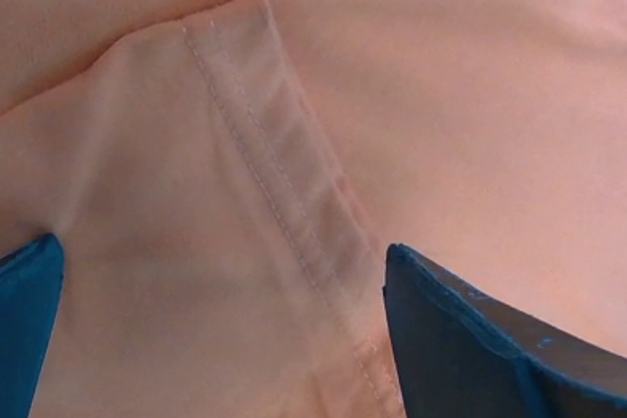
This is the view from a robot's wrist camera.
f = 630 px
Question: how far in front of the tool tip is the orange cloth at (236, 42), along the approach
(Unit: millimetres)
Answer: 37 mm

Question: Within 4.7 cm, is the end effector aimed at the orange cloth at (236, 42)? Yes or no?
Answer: Yes

